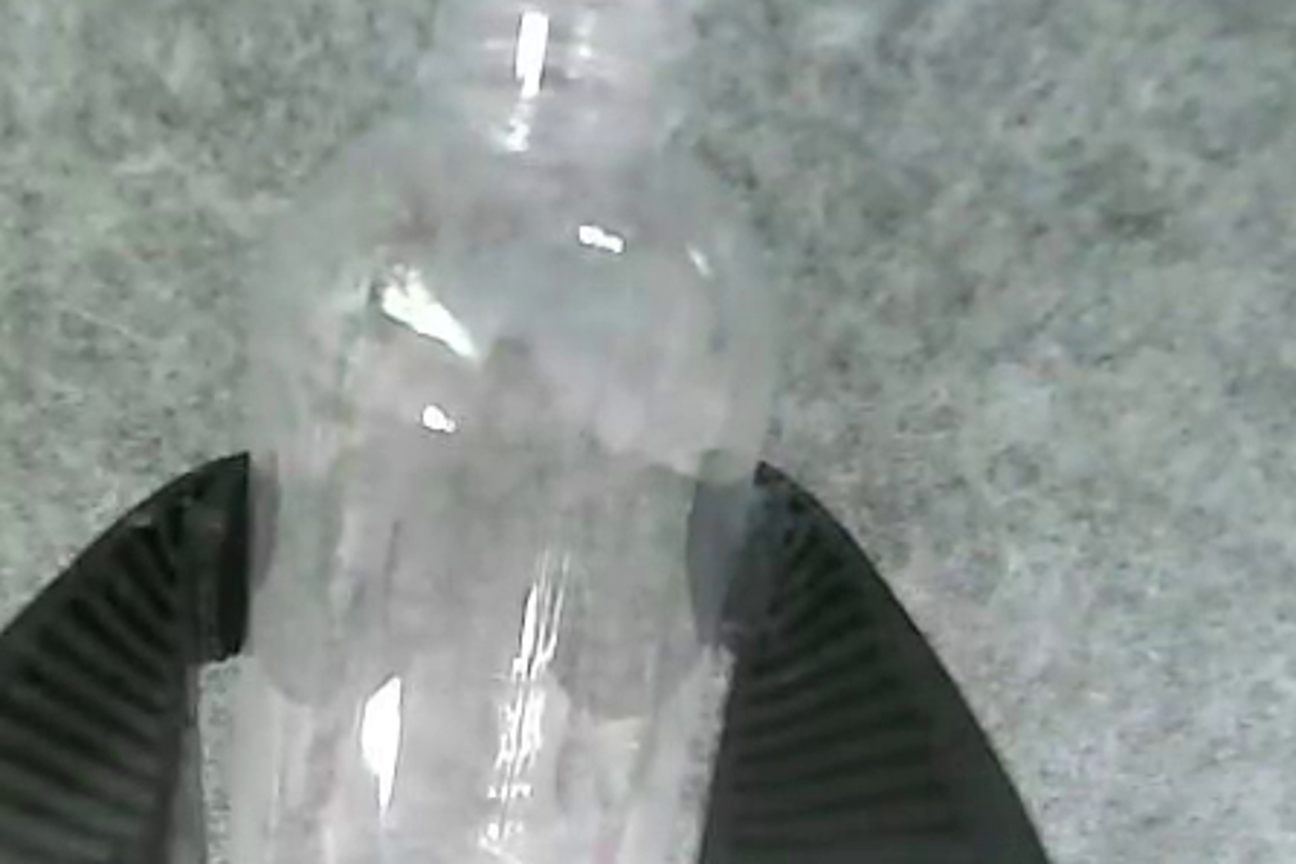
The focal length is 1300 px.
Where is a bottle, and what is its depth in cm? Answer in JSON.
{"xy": [511, 317], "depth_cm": 11.5}
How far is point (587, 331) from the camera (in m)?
0.115
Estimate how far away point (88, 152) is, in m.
0.119
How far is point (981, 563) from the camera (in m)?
0.136
